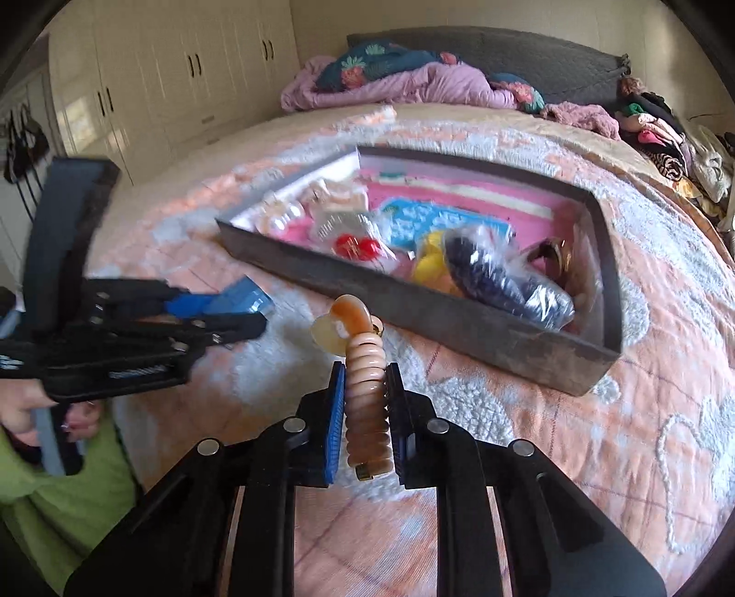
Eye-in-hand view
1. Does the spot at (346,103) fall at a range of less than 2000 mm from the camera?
Yes
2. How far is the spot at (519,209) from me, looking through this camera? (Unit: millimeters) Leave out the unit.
247
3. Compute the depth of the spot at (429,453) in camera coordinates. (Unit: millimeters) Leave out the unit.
70
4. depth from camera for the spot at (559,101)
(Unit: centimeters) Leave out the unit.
111.7
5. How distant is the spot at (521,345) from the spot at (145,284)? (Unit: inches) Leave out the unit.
9.2
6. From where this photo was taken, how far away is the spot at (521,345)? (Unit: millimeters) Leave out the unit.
116
